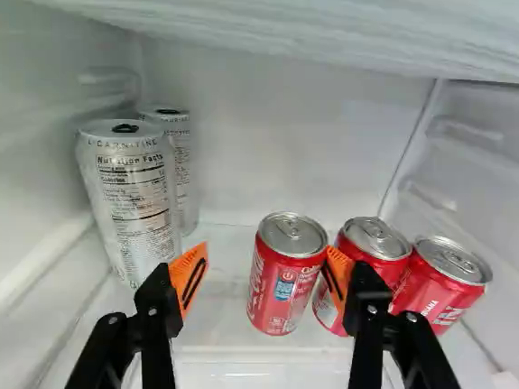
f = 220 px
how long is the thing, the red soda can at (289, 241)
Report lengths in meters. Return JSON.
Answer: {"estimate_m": 0.108}
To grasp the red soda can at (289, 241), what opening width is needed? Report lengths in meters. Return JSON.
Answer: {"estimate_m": 0.050}
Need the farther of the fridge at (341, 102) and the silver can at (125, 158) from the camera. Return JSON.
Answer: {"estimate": "fridge"}
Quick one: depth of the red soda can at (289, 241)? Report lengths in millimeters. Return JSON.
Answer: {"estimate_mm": 158}
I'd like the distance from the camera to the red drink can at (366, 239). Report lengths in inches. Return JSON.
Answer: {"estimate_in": 6.6}
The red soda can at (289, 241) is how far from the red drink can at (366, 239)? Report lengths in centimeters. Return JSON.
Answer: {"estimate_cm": 6.2}
